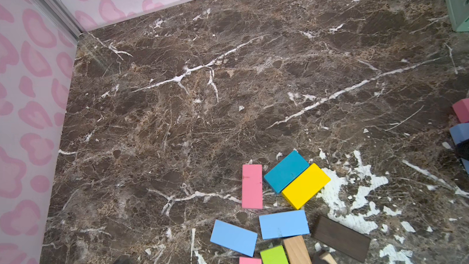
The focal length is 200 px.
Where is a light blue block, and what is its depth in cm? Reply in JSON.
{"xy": [286, 224], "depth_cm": 25.7}
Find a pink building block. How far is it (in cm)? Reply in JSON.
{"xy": [251, 169], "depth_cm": 28.8}
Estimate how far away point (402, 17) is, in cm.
33.2
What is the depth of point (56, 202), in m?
0.354
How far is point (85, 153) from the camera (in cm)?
37.5
